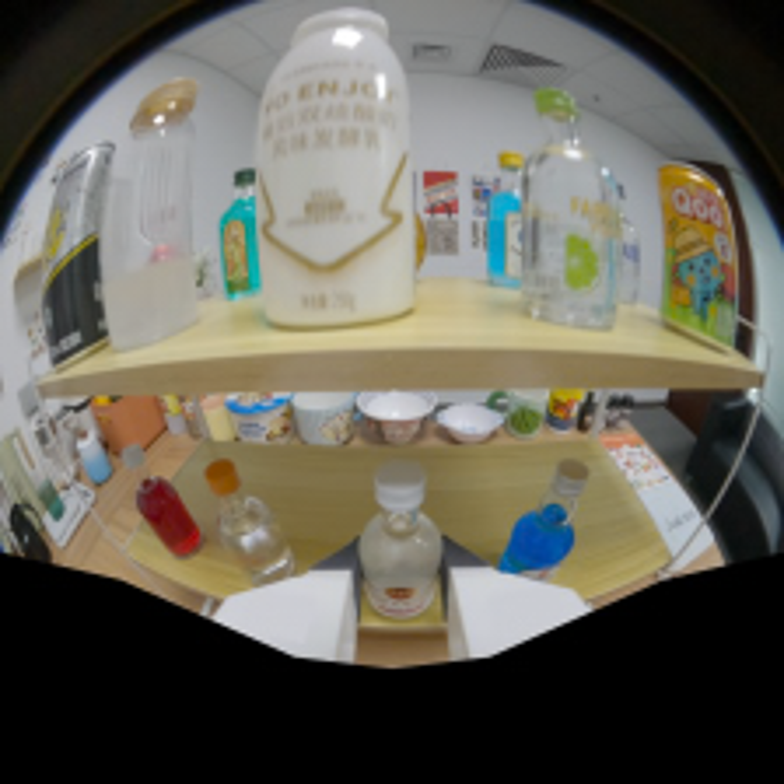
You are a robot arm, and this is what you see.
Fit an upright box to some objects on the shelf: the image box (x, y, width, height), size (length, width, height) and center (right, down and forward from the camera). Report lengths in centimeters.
clear bottle with orange cap: [206, 458, 88, 126], [3.7, 2.3, 9.7], [-8.1, 8.7, 15.2] cm

